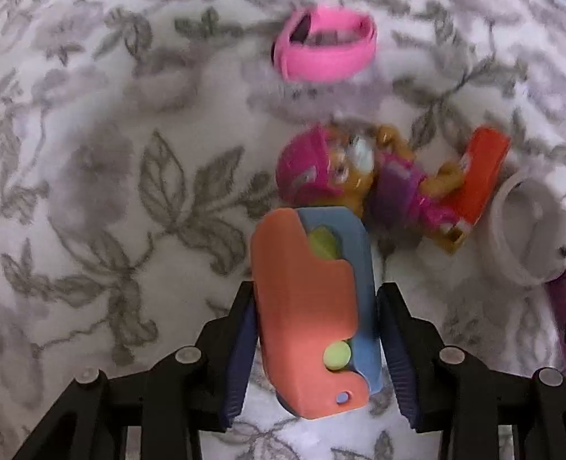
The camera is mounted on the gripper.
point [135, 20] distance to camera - 18.7 cm.
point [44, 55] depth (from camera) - 18.6 cm.
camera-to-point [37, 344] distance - 14.7 cm.
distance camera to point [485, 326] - 14.2 cm.
